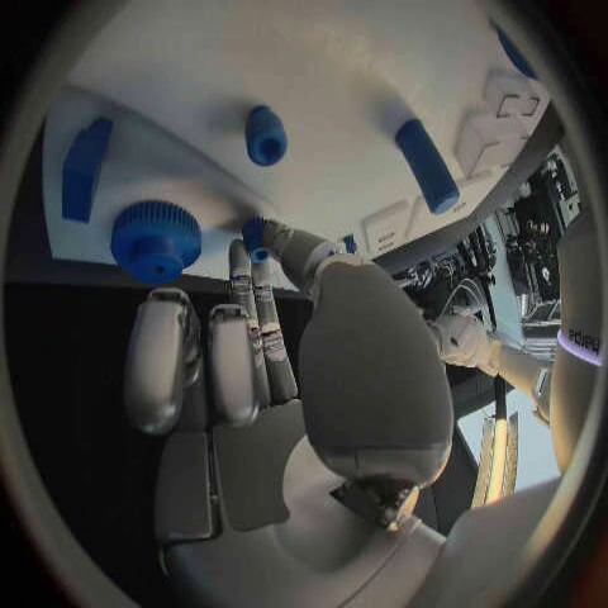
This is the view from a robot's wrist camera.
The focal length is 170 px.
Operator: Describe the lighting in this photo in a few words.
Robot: Dim and uneven, with dark shadows
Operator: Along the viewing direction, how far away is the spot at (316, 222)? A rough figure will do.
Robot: In this image, the depth of the spot at (316, 222) is roughly 14 cm.
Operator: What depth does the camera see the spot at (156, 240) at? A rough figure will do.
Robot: The z-distance from the camera to the spot at (156, 240) is 7 cm.
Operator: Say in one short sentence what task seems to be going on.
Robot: A robot hand seems to be gripping or placing a small blue part on a pale board.
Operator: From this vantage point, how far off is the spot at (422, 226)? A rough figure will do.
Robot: The spot at (422, 226) lies at roughly 21 cm from the camera.
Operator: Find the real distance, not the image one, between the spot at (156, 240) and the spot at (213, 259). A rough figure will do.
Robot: Measured point to point, the spot at (156, 240) and the spot at (213, 259) are 7 cm apart.
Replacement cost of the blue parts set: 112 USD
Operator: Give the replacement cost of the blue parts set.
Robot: 112 USD
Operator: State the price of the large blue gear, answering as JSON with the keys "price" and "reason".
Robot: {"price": null, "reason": "The photo can't show what the gear costs."}
